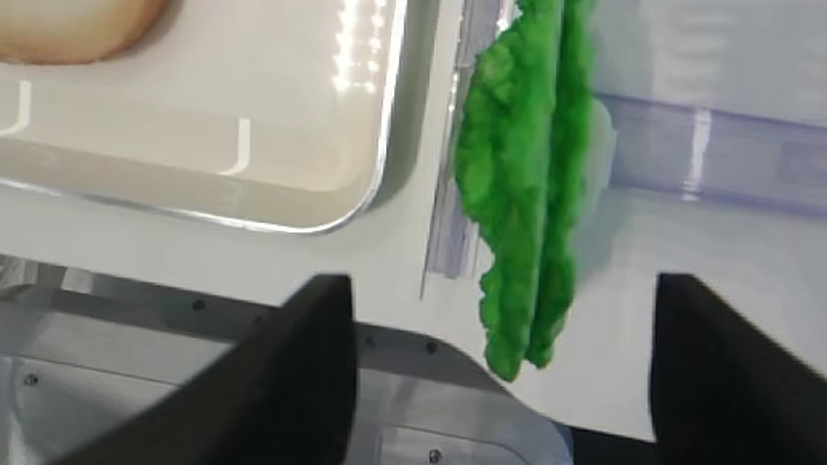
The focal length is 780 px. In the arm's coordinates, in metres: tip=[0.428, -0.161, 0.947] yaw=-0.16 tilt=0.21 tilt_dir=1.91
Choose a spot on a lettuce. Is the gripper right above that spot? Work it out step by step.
Lettuce: pixel (531, 165)
Going straight down, the gripper lands at: (521, 246)
Gap right in the picture: about 0.001 m
Gap up in the picture: about 0.017 m
Picture right, in the arm's axes = (cos(yaw), sin(yaw)) = (cos(-0.16), sin(-0.16)) = (0.987, -0.159)
Picture up, in the arm's axes = (-sin(yaw), cos(yaw)) = (0.159, 0.987)
Move = gap right * picture right + gap up * picture up = 0.001 * (0.987, -0.159) + 0.017 * (0.159, 0.987) = (0.004, 0.017) m
New position = tip + move = (0.428, -0.161) + (0.004, 0.017) = (0.432, -0.144) m
Length of the move = sqrt(0.004^2 + 0.017^2) = 0.017 m
Lined up (within 0.02 m)? 0.017 < 0.02, so yes
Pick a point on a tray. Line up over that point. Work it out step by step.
Tray: pixel (308, 45)
Going straight down, the gripper lands at: (521, 246)
Gap right in the picture: about -0.088 m
Gap up in the picture: about 0.035 m
Picture right, in the arm's axes = (cos(yaw), sin(yaw)) = (cos(-0.16), sin(-0.16)) = (0.987, -0.159)
Picture up, in the arm's axes = (-sin(yaw), cos(yaw)) = (0.159, 0.987)
Move = gap right * picture right + gap up * picture up = -0.088 * (0.987, -0.159) + 0.035 * (0.159, 0.987) = (-0.081, 0.049) m
New position = tip + move = (0.428, -0.161) + (-0.081, 0.049) = (0.347, -0.112) m
Length of the move = sqrt((-0.081)^2 + 0.049^2) = 0.095 m
Lined up before moving (within 0.02 m)? 0.095 >= 0.02, so no
